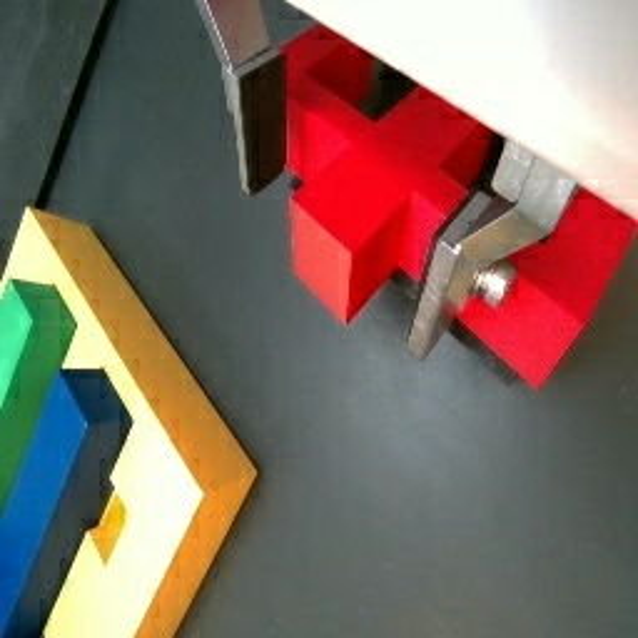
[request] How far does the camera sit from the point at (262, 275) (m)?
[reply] 0.259 m, roughly.
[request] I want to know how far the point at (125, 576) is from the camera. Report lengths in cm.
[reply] About 22.4 cm from the camera.
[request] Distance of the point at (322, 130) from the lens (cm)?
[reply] About 16.3 cm from the camera.
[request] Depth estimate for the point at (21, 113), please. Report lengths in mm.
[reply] The point at (21, 113) sits about 348 mm away.
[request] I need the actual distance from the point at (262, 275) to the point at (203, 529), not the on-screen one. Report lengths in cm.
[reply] The distance is about 12.2 cm.
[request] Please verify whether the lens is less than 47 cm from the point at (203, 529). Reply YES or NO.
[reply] YES.
